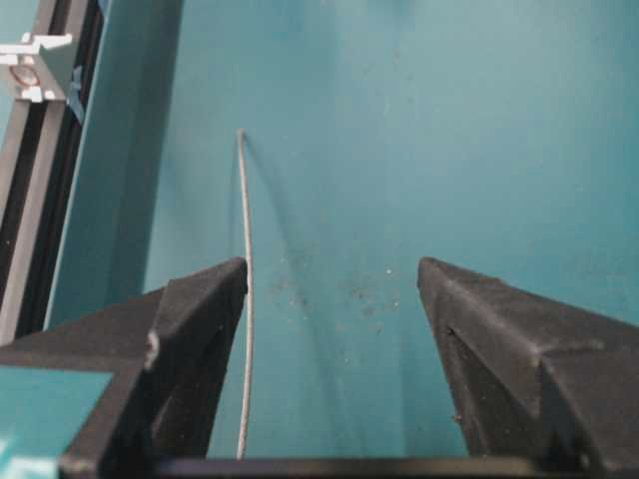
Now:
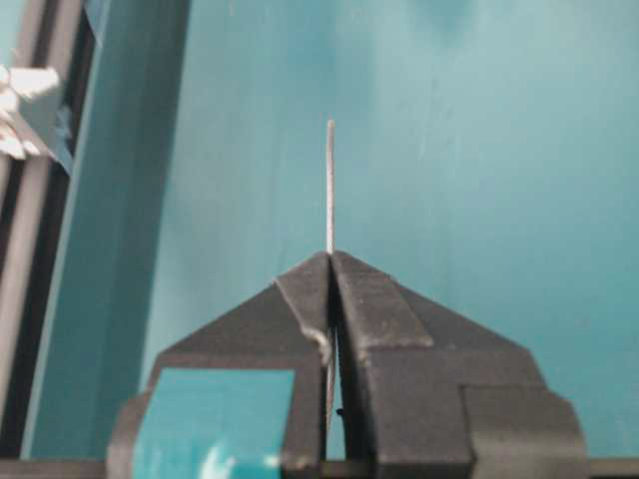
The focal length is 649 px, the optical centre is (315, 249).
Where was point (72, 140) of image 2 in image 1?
[84, 95]
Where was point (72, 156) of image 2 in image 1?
[83, 108]
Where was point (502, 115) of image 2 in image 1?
[451, 80]
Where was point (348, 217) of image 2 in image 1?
[319, 163]
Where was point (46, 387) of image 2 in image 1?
[60, 303]
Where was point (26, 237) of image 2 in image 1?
[47, 167]
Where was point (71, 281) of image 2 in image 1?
[82, 218]
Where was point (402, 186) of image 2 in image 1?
[366, 138]
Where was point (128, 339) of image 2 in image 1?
[130, 264]
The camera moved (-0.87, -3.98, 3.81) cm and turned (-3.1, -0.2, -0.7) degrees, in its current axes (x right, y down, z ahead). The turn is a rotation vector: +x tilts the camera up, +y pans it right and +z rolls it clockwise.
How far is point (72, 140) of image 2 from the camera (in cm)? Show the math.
Match in image 1: (84, 95)
Lens distortion: small
Without the rotation = (84, 95) rotated by (3.1, 0.2, 0.7) degrees = (85, 55)
Parallax in y = 55 - 140 = -85 px
Pixels from centre = 55 - 249 = -194 px
Depth = (focal length * move down - pixels from centre * move ahead) / parallax = (649 * (-3.98) - (-194) * 3.81) / (-85) = (-2583.02 - (-739.14)) / (-85) = -1843.88 / (-85) = 21.7 cm
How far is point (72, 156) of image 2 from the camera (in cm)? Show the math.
Match in image 1: (83, 108)
Lens distortion: small
Without the rotation = (83, 108) rotated by (3.1, 0.2, 0.7) degrees = (84, 68)
Parallax in y = 68 - 156 = -88 px
Pixels from centre = 68 - 249 = -181 px
Depth = (focal length * move down - pixels from centre * move ahead) / parallax = (649 * (-3.98) - (-181) * 3.81) / (-88) = (-2583.02 - (-689.61)) / (-88) = -1893.41 / (-88) = 21.5 cm
